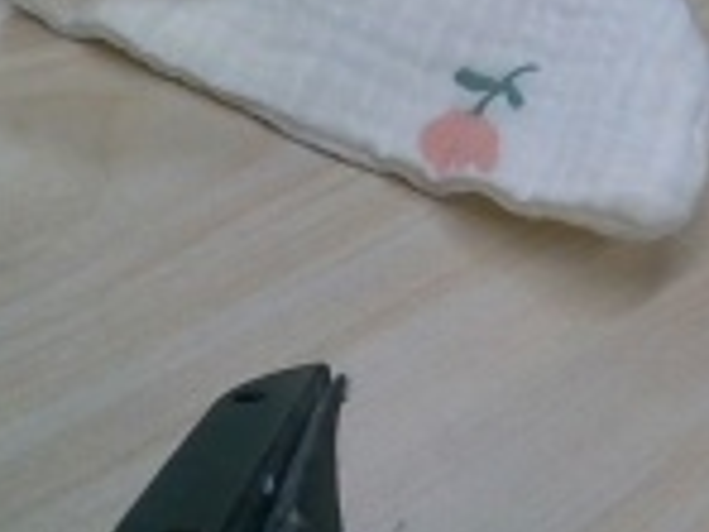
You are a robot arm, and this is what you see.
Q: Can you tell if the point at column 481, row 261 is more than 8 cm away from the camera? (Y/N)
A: Y.
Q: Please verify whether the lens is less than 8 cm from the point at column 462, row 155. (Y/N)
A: N.
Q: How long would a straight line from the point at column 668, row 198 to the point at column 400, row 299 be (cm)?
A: 4.8 cm.
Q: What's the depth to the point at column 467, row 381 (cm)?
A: 16.5 cm.
